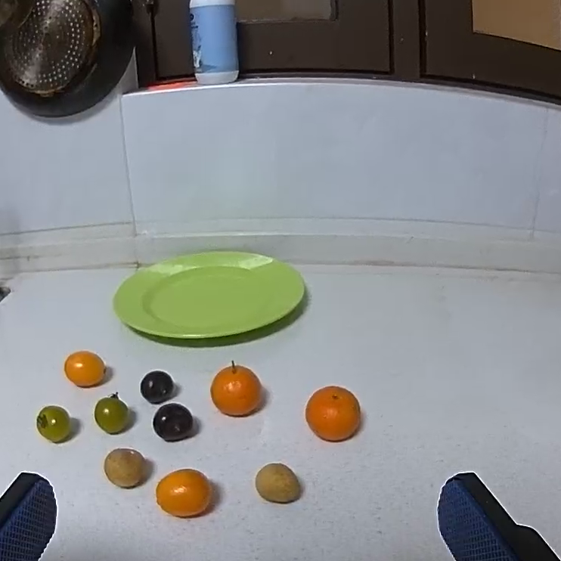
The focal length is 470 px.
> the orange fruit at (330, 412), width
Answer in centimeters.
Best guess: 4.1 cm.
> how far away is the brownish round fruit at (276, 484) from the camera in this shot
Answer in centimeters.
That's 28.5 cm.
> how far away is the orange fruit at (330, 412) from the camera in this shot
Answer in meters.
The camera is 0.329 m from the orange fruit at (330, 412).
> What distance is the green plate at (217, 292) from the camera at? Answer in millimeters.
558 mm, roughly.
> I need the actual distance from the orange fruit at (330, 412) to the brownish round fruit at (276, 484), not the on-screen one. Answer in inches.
2.8 in
